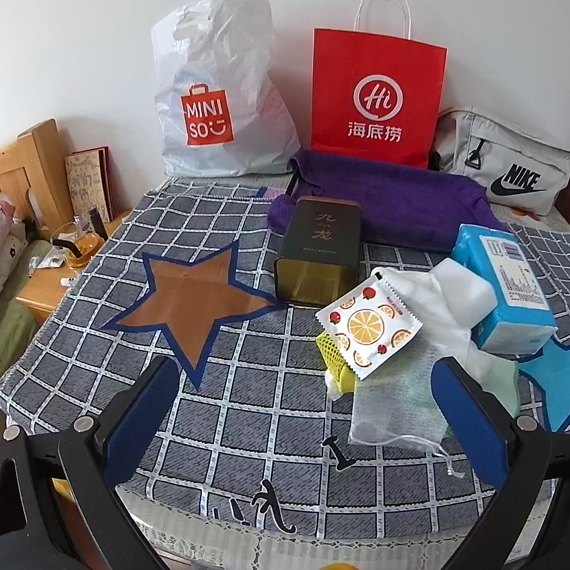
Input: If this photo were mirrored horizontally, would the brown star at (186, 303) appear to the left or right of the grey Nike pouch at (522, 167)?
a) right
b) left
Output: a
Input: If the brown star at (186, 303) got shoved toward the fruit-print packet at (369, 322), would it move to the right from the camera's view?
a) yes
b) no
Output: a
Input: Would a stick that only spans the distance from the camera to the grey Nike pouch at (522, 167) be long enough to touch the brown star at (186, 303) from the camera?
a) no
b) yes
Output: b
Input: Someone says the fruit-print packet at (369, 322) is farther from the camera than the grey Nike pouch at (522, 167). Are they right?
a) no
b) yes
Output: a
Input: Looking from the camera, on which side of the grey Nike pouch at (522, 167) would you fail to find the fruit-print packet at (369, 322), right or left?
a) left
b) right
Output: b
